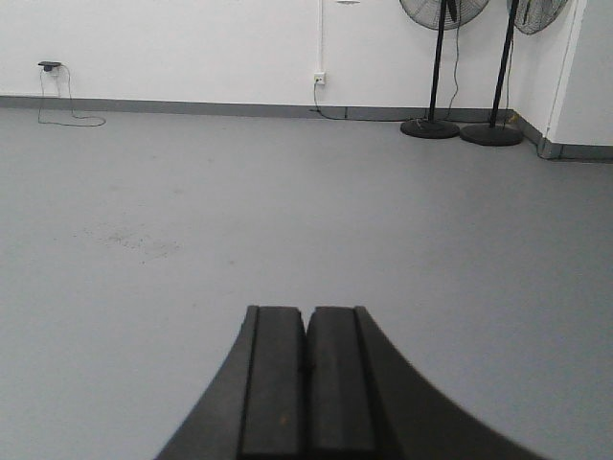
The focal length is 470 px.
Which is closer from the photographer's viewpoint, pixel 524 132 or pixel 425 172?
pixel 425 172

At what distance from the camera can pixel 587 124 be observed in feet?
9.19

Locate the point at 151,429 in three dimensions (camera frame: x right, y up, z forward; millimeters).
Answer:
(-370, -522, 1155)

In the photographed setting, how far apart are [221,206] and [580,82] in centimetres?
214.0

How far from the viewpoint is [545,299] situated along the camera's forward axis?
5.356 feet

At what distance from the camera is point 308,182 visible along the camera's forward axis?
254.3cm

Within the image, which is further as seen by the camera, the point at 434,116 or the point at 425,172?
the point at 434,116

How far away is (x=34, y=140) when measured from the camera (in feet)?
10.44

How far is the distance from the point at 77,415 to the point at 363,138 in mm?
2487

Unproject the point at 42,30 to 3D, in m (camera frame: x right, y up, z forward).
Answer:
(-1.995, 1.409, 3.626)

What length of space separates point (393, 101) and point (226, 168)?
153.9 cm

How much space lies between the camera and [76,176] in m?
2.62

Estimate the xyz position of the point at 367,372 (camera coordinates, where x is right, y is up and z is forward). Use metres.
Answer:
(0.014, -0.036, 0.108)

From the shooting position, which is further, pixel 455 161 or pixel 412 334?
pixel 455 161

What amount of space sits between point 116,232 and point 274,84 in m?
2.02

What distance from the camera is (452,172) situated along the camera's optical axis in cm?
268.6

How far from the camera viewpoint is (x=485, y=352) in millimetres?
1396

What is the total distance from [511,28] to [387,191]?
1.47 metres

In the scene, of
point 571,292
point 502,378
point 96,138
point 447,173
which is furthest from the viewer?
point 96,138

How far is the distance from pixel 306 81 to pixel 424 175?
1413mm

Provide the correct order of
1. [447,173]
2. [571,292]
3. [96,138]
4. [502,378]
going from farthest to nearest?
[96,138] → [447,173] → [571,292] → [502,378]

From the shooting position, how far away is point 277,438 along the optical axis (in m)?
0.09

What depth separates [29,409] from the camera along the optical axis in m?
1.21
